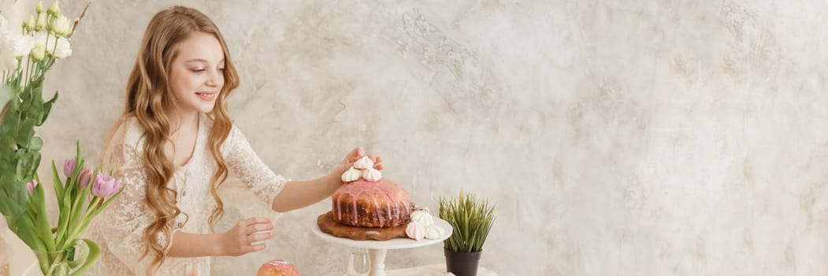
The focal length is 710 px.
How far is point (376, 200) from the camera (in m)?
1.462
